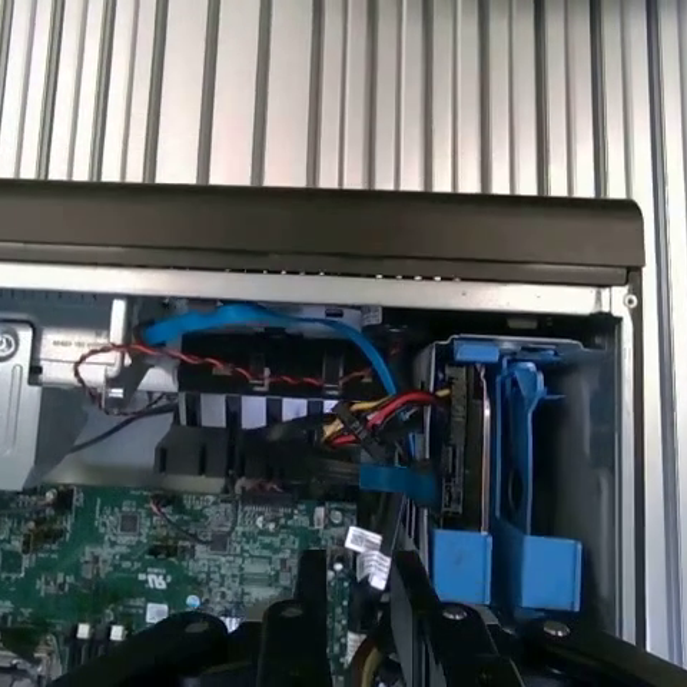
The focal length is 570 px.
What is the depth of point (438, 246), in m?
0.213
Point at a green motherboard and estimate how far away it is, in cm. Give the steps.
Position in the image: (100, 557)
Edges: (108, 626), (118, 488)
Size in the image = sqrt((118 - 108)^2 + (626 - 488)^2) = 138 px
Actual size: about 8.4 cm
Distance = focal length * actual size / size in the image = 570 * 8.4 / 138 = 34.7 cm
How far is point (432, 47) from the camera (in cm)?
41.0
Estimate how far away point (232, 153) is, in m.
0.408
